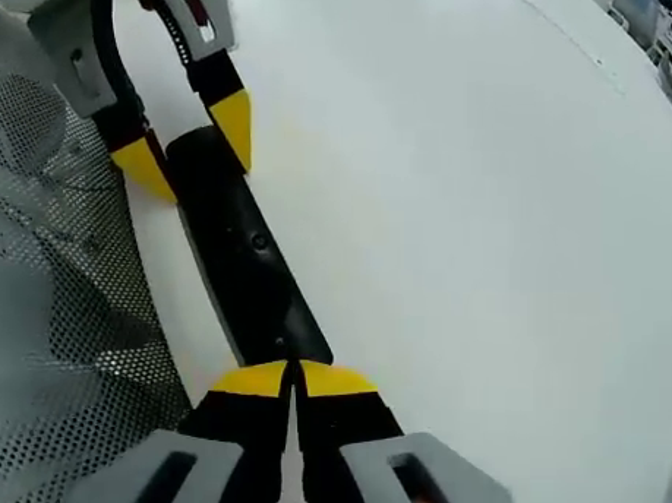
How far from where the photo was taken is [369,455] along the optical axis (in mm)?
59

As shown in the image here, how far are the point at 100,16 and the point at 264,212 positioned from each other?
0.139 meters

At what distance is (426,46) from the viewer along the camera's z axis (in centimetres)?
22.2

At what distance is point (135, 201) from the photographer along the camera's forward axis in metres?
0.160

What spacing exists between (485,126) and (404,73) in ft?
0.245

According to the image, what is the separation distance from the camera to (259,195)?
17.2cm

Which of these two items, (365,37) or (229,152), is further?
(365,37)

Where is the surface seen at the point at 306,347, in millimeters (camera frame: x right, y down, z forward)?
(-13, 45, 138)

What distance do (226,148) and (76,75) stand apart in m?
0.095

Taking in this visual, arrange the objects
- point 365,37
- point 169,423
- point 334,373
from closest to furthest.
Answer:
point 334,373 → point 169,423 → point 365,37

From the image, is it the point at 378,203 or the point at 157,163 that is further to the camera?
the point at 378,203

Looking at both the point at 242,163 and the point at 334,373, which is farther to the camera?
the point at 242,163

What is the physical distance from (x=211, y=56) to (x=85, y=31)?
0.209 ft

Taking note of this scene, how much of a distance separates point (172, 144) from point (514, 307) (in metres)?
0.232

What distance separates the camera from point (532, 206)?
18.3 centimetres

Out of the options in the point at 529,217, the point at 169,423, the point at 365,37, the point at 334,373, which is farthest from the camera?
the point at 365,37

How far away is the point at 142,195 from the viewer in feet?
0.531

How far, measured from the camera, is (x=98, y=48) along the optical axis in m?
0.082

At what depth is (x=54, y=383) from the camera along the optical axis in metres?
0.105

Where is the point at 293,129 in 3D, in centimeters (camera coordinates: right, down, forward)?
(-2.6, -7.9, 18.6)

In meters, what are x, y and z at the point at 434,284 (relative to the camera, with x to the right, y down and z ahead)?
(0.054, 0.019, 0.164)

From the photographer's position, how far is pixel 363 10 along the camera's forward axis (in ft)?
0.771

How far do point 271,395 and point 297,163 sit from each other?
0.137 metres
